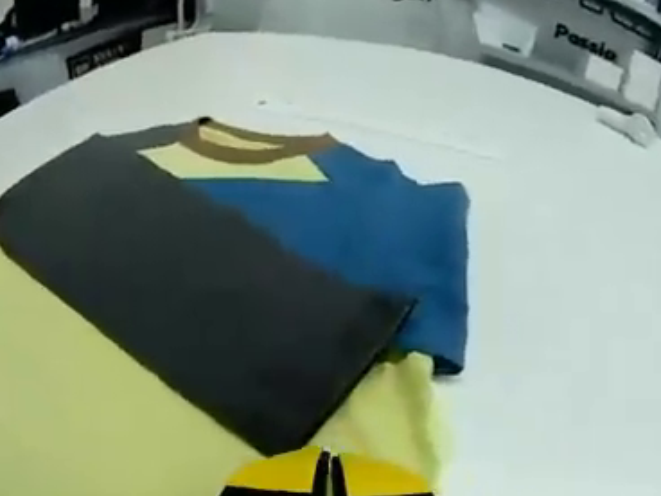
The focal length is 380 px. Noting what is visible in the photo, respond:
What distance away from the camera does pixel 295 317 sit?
16.2 centimetres

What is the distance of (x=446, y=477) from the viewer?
4.52 inches

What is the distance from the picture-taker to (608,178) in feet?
1.162

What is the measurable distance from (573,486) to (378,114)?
0.373 meters

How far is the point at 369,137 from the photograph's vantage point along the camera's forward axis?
0.337 meters

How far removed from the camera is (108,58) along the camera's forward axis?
1711 mm

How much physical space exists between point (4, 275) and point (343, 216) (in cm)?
21.6

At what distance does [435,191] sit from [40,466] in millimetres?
272

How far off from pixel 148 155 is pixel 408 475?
29.0 centimetres

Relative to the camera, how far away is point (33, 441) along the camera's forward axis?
0.102 meters

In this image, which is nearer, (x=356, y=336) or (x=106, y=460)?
(x=106, y=460)

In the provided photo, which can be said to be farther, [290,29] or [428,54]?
[290,29]

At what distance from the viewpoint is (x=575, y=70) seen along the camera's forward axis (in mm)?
1710

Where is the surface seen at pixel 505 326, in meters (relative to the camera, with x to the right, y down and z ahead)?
(0.088, 0.038, 0.173)

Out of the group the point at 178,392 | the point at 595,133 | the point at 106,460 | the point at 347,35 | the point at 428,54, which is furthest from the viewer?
the point at 347,35

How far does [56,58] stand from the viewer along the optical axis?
1.423m

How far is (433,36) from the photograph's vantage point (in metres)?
2.128

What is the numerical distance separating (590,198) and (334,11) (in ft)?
7.979

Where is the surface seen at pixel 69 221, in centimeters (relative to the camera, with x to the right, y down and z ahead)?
(-16.9, -2.0, 20.4)

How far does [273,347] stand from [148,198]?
0.475ft

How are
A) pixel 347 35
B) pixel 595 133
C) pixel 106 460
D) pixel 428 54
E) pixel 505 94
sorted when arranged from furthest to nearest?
pixel 347 35, pixel 428 54, pixel 505 94, pixel 595 133, pixel 106 460

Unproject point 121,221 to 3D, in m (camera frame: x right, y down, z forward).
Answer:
(-0.128, -0.018, 0.207)
